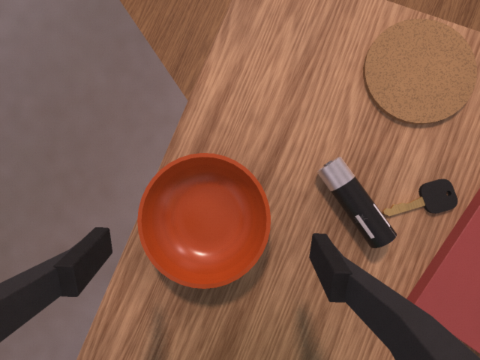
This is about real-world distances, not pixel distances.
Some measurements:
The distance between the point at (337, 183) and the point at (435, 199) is 0.082 m.
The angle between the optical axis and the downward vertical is 5°.
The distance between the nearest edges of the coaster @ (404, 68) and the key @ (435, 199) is 0.045 m.
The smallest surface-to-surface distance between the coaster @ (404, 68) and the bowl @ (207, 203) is 0.118 m.
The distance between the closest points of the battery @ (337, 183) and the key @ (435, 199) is 0.007 m.
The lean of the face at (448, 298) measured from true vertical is 90°.
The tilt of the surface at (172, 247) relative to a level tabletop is 44°.
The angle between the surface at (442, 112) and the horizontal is 0°.
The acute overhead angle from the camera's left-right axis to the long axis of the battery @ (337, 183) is 56°.
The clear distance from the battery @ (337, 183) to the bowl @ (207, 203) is 0.046 m.
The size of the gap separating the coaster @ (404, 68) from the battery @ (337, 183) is 0.055 m.
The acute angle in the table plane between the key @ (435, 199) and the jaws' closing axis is 19°.
